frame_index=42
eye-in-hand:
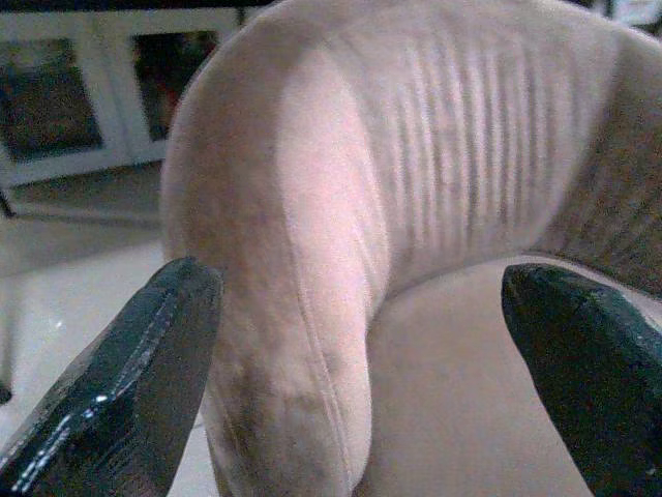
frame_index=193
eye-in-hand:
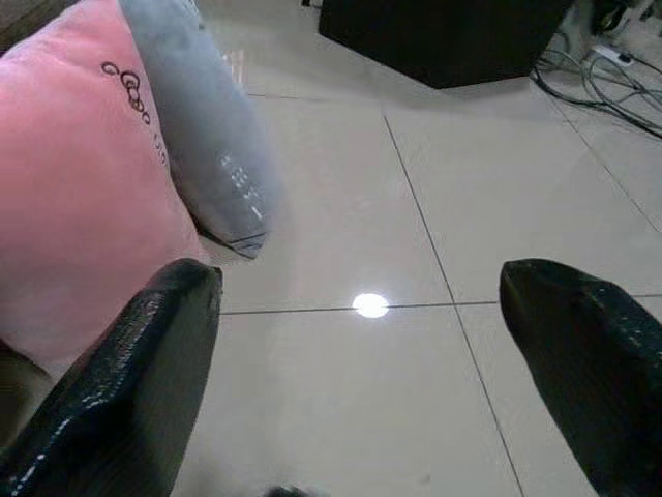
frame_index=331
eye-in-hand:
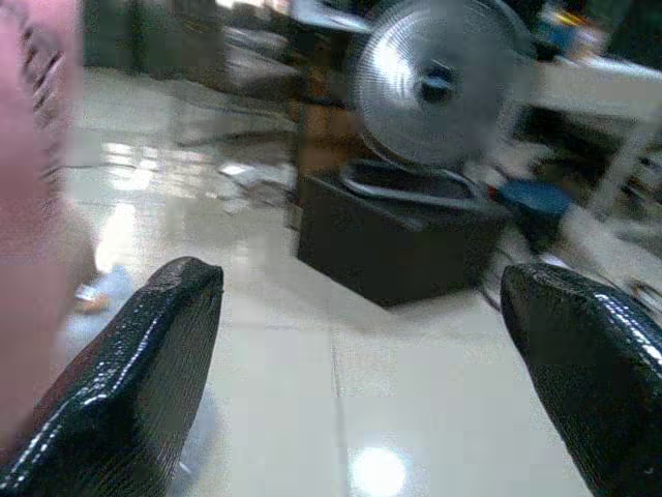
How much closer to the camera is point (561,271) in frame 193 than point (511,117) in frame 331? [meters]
0.967 metres
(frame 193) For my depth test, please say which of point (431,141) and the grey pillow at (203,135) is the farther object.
point (431,141)
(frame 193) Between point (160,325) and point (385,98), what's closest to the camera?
point (160,325)
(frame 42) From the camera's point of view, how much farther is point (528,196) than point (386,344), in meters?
0.125 metres
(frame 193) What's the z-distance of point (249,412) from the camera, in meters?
0.497 metres
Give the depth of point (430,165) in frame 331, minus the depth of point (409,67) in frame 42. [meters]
0.599 metres
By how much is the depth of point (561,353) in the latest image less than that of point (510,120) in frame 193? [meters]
0.907 metres
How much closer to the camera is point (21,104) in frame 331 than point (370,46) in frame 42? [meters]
0.251 metres
